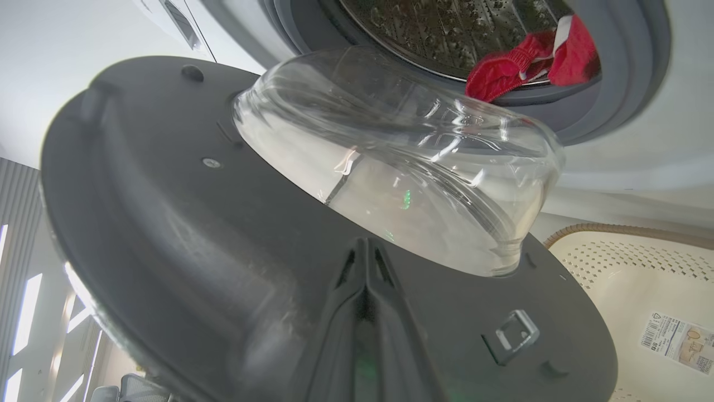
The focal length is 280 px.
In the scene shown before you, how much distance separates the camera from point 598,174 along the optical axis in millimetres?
314

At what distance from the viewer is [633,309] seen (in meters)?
0.418

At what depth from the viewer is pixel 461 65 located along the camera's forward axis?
1.265ft

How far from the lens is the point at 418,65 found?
0.372 meters

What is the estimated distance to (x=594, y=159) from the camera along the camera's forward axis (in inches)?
11.60

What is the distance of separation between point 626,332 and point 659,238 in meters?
0.190

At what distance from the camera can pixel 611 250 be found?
38.8cm

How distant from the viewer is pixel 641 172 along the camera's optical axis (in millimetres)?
264

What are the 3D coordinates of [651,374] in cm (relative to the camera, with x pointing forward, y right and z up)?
(36.8, 42.9, -25.3)

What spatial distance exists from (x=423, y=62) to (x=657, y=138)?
0.864 ft

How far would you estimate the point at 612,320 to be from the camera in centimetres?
42.8

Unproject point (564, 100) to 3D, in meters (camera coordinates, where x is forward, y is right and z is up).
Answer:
(0.299, 0.234, 0.112)

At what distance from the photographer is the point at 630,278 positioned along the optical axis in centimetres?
41.1

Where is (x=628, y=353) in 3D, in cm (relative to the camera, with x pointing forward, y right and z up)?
(40.4, 42.6, -23.9)
